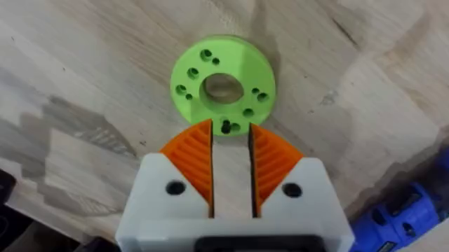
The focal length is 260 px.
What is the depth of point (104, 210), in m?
0.341
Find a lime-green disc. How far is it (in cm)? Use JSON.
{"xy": [222, 54], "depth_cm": 19.5}
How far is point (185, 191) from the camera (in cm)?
14.0
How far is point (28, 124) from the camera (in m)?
0.279
